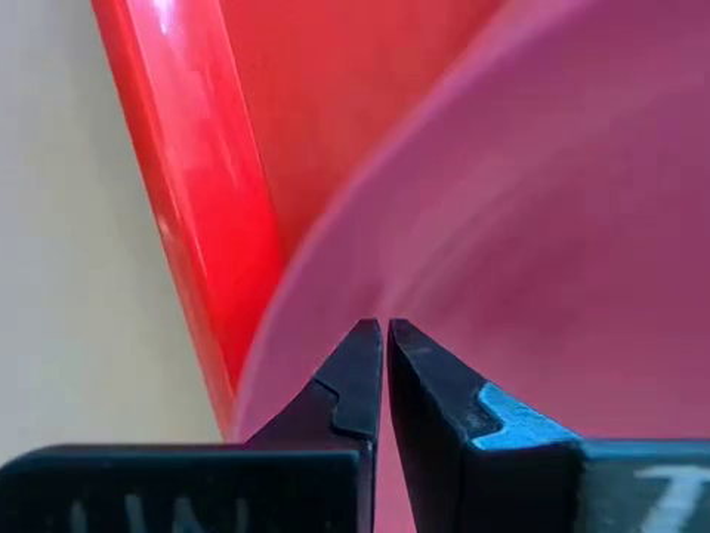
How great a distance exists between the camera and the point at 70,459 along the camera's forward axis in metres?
0.033

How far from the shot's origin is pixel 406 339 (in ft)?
0.306

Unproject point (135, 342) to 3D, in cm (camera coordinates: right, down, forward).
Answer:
(-7.4, 2.6, 16.0)

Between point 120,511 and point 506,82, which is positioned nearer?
point 120,511

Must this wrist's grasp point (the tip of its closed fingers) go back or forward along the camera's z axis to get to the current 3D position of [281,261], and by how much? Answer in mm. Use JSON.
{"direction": "forward", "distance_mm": 31}

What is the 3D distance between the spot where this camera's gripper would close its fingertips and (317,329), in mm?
26

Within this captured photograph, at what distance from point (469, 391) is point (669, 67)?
0.086m

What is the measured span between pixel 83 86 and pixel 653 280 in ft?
0.551

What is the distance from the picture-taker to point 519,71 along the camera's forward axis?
0.109 metres

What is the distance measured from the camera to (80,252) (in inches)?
6.20

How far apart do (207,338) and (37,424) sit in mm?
109

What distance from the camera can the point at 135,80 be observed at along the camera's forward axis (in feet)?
0.380

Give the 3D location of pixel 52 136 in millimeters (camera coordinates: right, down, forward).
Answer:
(-96, -41, 150)

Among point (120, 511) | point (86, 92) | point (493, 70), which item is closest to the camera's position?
point (120, 511)

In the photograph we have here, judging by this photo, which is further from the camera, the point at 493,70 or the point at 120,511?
the point at 493,70

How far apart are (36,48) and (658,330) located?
19.5 centimetres

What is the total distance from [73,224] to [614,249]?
0.530ft

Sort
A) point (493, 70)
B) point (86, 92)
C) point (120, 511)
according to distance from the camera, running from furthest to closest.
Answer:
point (86, 92), point (493, 70), point (120, 511)

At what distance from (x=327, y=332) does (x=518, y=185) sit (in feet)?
0.201

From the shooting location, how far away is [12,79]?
14.9cm

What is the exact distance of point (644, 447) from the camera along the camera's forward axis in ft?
0.120

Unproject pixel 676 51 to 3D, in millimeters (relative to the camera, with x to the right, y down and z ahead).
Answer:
(69, -46, 103)

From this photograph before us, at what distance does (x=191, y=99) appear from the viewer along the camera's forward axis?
0.124m

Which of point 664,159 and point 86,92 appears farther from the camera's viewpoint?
point 86,92

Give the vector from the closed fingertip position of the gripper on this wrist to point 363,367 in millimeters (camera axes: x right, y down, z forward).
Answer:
(-7, -2, -29)

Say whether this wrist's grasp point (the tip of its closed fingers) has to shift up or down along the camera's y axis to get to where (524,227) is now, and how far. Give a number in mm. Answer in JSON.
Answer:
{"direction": "up", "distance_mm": 28}

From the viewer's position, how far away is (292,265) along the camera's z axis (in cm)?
12.8
